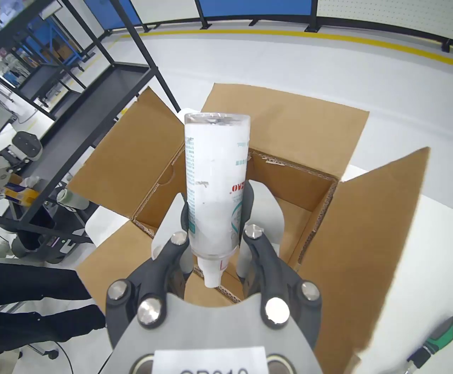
**Suppose the picture is rotated 270 degrees clockwise. Is the box seen at <345, 235> then in the bottom or top half?**
Top.

**Suppose someone pokes the box seen at <345, 235> so it slides right in the picture; does it go toward the centre or away from the centre of the frame?**
Away from the centre.

